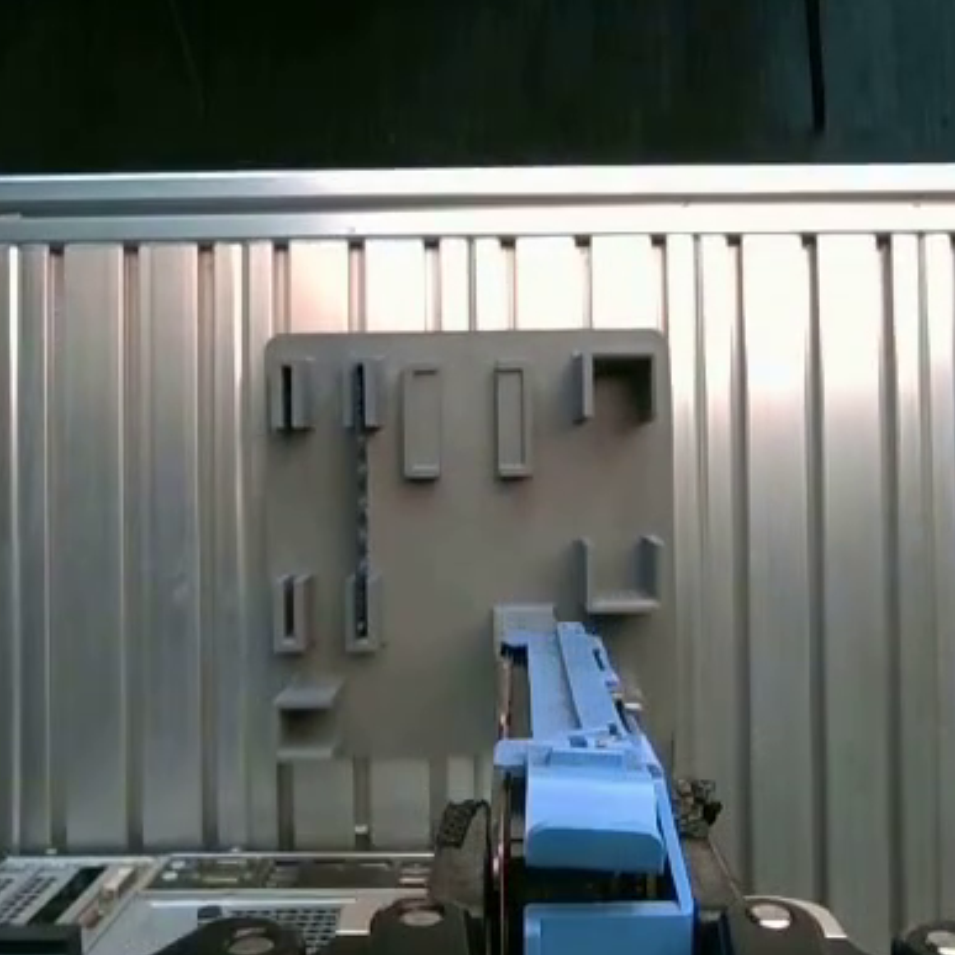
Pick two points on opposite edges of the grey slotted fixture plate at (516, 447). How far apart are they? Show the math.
Actual size ≈ 21.5 cm
Edge pixels: (463, 335), (471, 754)
Apparent size = √((471 − 463)² + (754 − 335)²) = 419 px
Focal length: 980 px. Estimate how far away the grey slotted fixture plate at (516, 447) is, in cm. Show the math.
Depth = focal length × actual size ÷ apparent size = 980 × 21.5 ÷ 419 = 50.3 cm
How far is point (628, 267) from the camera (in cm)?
51.3
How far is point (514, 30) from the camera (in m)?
1.330
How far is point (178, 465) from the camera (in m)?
0.508
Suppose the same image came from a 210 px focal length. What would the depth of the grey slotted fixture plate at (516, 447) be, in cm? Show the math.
Depth = focal length × actual size ÷ apparent size = 210 × 21.5 ÷ 419 = 10.8 cm
